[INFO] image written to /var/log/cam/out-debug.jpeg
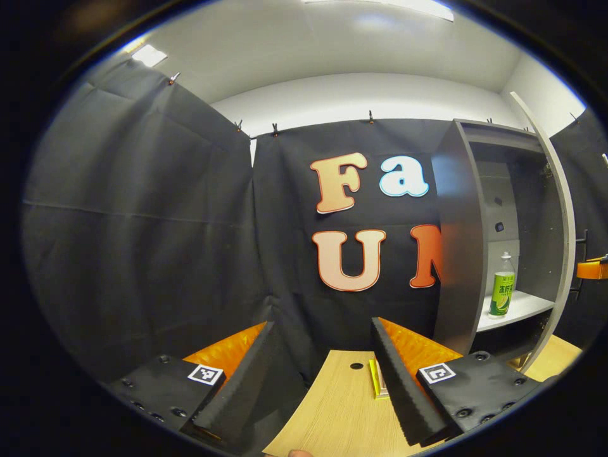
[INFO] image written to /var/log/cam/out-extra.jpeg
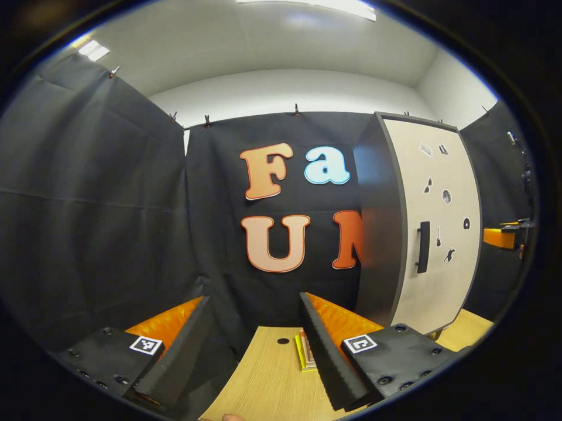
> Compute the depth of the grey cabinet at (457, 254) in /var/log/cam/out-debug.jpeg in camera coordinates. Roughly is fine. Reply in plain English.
Relative to the camera, the grey cabinet at (457, 254) in /var/log/cam/out-debug.jpeg sits at a depth of 51 centimetres.
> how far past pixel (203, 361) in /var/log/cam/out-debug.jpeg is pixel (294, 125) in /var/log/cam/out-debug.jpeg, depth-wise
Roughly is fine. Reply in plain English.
From the camera, pixel (294, 125) in /var/log/cam/out-debug.jpeg is more distant than pixel (203, 361) in /var/log/cam/out-debug.jpeg by 105 centimetres.
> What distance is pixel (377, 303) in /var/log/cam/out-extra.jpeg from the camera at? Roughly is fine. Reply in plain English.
From where the picture was taken, pixel (377, 303) in /var/log/cam/out-extra.jpeg is about 51 centimetres away.
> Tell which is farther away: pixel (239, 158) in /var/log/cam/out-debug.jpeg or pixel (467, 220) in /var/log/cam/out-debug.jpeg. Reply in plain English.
Given pixel (239, 158) in /var/log/cam/out-debug.jpeg and pixel (467, 220) in /var/log/cam/out-debug.jpeg, the farther one from the lens is pixel (239, 158) in /var/log/cam/out-debug.jpeg.
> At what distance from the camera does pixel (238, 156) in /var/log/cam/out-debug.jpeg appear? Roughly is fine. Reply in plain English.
From the lens, pixel (238, 156) in /var/log/cam/out-debug.jpeg is about 95 centimetres away.
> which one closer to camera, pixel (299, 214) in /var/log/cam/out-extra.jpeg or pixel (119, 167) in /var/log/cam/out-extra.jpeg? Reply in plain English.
Of pixel (299, 214) in /var/log/cam/out-extra.jpeg and pixel (119, 167) in /var/log/cam/out-extra.jpeg, the lower depth value goes to pixel (119, 167) in /var/log/cam/out-extra.jpeg.
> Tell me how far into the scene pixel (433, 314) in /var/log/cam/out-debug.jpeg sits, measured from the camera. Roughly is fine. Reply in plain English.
Looking through the camera, pixel (433, 314) in /var/log/cam/out-debug.jpeg is about 71 centimetres away.
